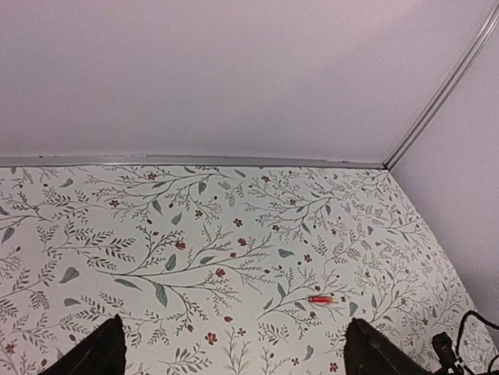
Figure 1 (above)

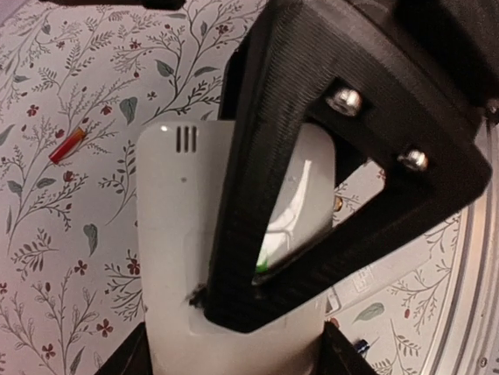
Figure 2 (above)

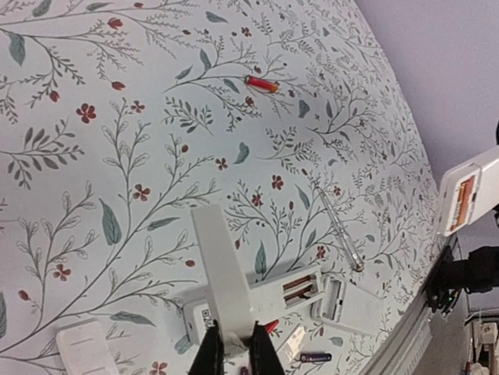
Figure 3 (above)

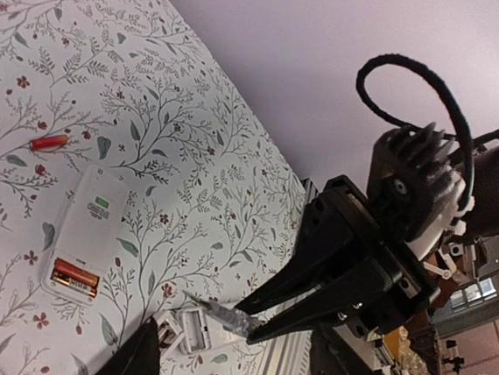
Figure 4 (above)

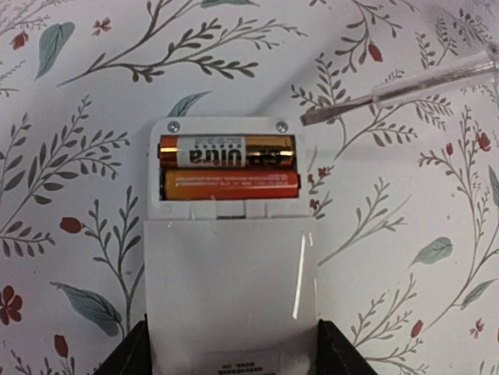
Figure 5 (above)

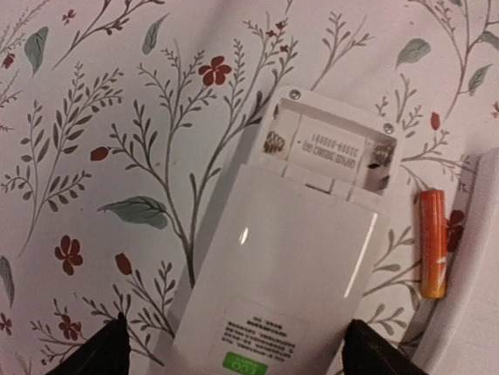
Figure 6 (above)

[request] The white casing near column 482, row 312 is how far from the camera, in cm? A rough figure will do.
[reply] roughly 9 cm
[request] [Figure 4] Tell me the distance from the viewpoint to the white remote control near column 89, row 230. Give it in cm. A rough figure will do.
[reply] roughly 25 cm
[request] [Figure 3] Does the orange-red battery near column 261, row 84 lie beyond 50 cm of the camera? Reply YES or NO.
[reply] NO
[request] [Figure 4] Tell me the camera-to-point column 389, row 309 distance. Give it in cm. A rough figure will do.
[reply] roughly 16 cm
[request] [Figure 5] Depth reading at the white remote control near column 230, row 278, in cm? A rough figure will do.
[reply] roughly 9 cm
